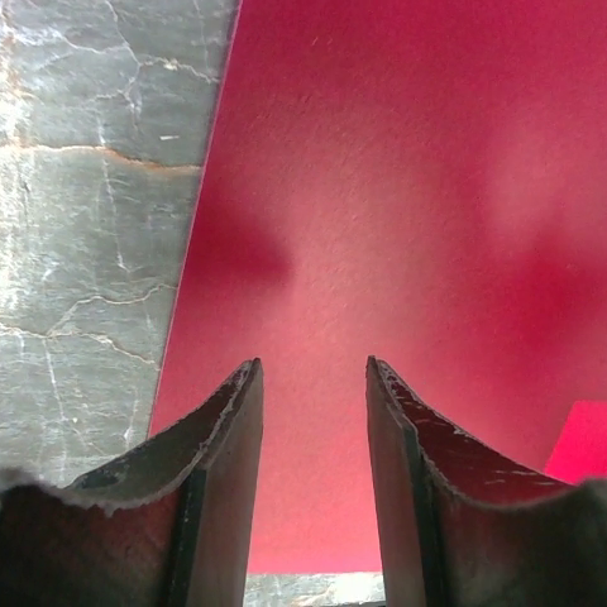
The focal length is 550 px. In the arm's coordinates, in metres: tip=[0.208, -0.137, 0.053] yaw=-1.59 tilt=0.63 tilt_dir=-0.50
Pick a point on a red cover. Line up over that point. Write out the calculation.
Red cover: pixel (500, 167)
Where the gripper would land: (272, 318)
Offset right in the picture ≈ 0.087 m
Offset up in the picture ≈ 0.049 m
Picture right, in the arm's axes = (cos(yaw), sin(yaw)) = (cos(-1.59), sin(-1.59)) = (-0.019, -1.000)
Picture up, in the arm's axes = (-sin(yaw), cos(yaw)) = (1.000, -0.019)
Move = offset right · picture right + offset up · picture up = 0.087 · (-0.019, -1.000) + 0.049 · (1.000, -0.019) = (0.047, -0.088) m
Goal = tip + move = (0.208, -0.137) + (0.047, -0.088) = (0.255, -0.225) m
Length of the move = √(0.047² + (-0.088)²) = 0.100 m
Lined up to begin with (within 0.02 m)? 0.100 ≥ 0.02, so no
